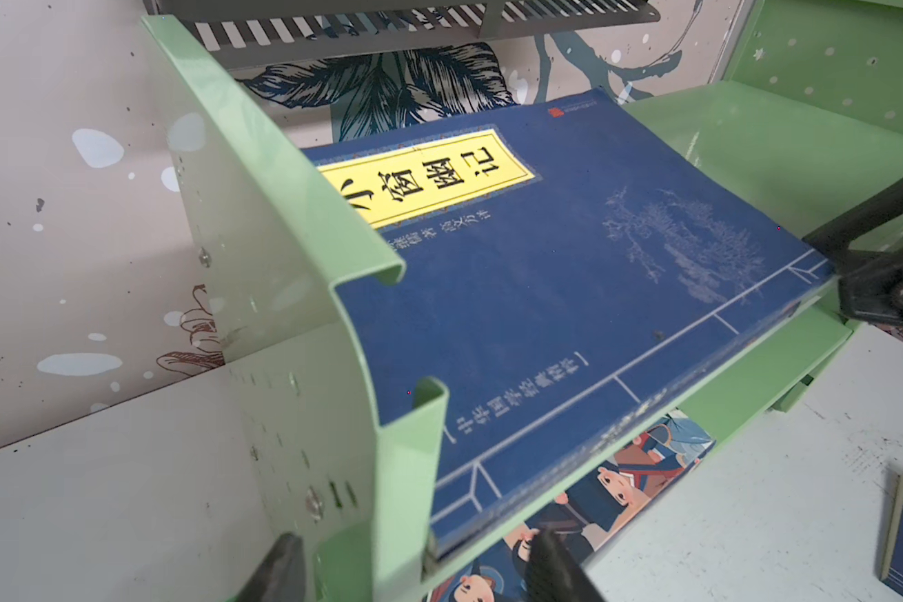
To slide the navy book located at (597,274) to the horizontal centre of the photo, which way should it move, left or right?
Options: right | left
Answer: left
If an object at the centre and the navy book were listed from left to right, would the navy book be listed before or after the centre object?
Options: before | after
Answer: after
